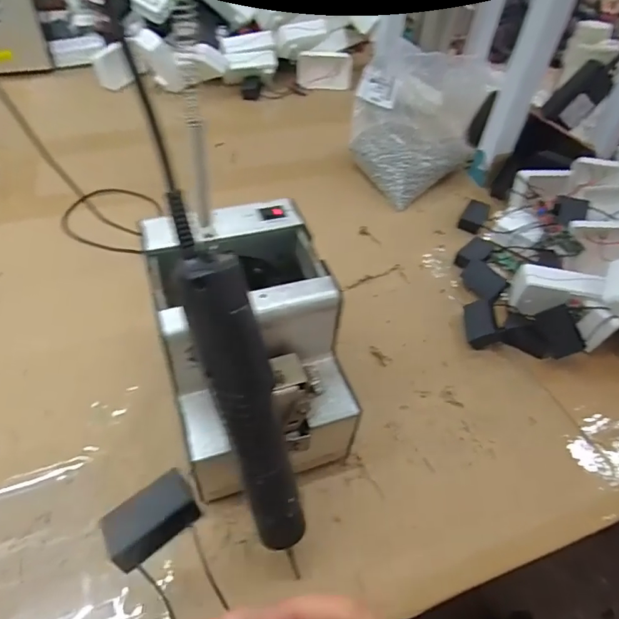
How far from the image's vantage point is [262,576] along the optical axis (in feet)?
1.156

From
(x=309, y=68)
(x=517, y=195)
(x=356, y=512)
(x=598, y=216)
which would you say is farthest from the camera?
(x=309, y=68)

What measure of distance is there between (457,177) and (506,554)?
498 mm

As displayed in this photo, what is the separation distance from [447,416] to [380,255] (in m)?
0.213

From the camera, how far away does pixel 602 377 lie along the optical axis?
49.0 cm

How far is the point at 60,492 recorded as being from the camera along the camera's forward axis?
0.381m

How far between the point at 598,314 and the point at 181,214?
16.18 inches

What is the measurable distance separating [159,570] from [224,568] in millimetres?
45

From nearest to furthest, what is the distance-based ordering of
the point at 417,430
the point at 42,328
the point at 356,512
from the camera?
1. the point at 356,512
2. the point at 417,430
3. the point at 42,328

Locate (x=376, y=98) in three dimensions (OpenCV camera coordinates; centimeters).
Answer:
(9.1, -28.7, 66.4)

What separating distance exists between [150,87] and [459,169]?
51.0 centimetres

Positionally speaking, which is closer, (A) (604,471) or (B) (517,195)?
(A) (604,471)

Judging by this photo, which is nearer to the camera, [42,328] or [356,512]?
[356,512]

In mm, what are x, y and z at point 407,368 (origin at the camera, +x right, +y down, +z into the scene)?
(96, 58, 478)

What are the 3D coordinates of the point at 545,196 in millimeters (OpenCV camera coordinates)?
(301, -145, 622)

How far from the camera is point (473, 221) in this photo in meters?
0.618

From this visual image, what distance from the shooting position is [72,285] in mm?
531

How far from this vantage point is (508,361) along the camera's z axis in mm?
493

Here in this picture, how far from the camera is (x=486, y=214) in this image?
634 millimetres

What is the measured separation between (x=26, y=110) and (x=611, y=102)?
832 millimetres

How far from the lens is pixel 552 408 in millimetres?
461

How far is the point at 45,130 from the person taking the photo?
0.708 metres

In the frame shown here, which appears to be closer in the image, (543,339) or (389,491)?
(389,491)
